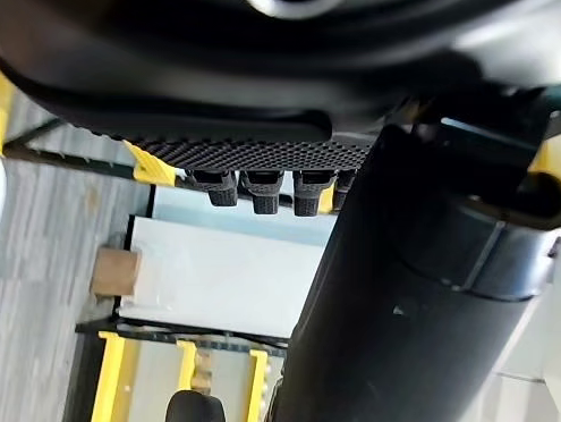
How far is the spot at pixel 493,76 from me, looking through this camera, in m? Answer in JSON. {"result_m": 0.047}
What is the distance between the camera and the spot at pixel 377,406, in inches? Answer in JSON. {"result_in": 2.4}
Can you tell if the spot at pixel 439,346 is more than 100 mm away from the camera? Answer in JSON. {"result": false}
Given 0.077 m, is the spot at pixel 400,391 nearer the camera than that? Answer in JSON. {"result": true}
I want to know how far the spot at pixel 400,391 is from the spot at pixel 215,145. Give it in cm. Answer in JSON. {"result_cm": 6.1}
